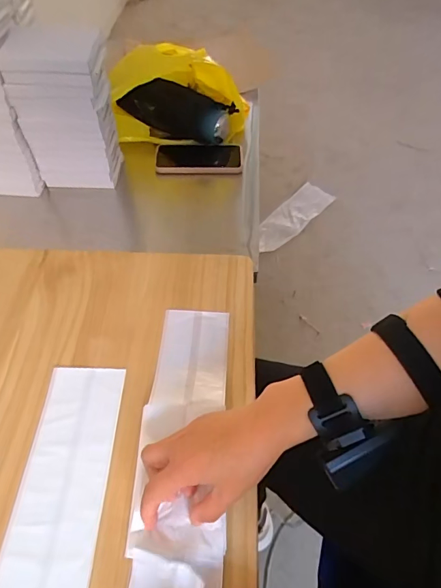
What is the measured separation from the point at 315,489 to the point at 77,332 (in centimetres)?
32.1

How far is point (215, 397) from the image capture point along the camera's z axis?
420 mm

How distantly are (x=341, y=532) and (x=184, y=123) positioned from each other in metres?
0.716

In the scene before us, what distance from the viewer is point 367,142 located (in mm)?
1720

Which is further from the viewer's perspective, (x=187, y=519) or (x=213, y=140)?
(x=213, y=140)

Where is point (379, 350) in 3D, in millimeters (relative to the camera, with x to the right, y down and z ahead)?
(123, 43, 312)

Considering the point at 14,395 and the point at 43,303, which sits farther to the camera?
the point at 43,303

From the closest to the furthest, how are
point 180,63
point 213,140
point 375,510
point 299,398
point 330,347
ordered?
point 299,398 < point 375,510 < point 180,63 < point 213,140 < point 330,347

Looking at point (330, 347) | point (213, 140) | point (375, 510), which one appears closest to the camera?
point (375, 510)

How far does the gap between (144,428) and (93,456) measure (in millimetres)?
55

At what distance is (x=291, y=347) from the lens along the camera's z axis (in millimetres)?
1053

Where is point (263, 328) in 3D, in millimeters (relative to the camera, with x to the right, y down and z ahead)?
(117, 92, 1101)

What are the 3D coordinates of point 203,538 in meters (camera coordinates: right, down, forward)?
(-0.015, 0.209, 0.351)

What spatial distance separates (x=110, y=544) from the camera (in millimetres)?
358

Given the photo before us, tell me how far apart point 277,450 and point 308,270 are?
982 mm

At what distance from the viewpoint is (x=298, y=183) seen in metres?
1.576

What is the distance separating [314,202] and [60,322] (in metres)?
1.108

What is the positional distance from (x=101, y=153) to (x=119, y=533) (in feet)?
1.800

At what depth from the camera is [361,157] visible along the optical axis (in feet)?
5.361

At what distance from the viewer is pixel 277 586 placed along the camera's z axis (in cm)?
79.8

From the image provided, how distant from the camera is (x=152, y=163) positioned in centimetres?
79.0

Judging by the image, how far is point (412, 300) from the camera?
119.2 centimetres

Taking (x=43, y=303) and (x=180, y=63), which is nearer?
(x=43, y=303)
